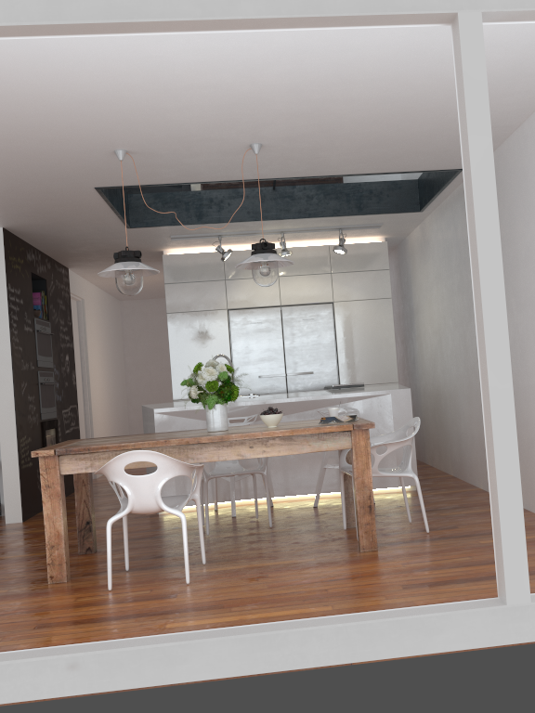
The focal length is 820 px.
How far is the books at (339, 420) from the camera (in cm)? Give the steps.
Edges: (319, 420), (357, 418)
Real span ≈ 23.5 cm
Span in the image = √((357 - 319)² + (420 - 418)²) = 38 px
Distance = focal length × real span / span in the image = 820 × 23.5 / 38 = 507.1 cm
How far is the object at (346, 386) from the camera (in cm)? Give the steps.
Edges: (323, 388), (365, 386)
Real span ≈ 38.1 cm
Span in the image = √((365 - 323)² + (388 - 386)²) = 42 px
Distance = focal length × real span / span in the image = 820 × 38.1 / 42 = 743.9 cm
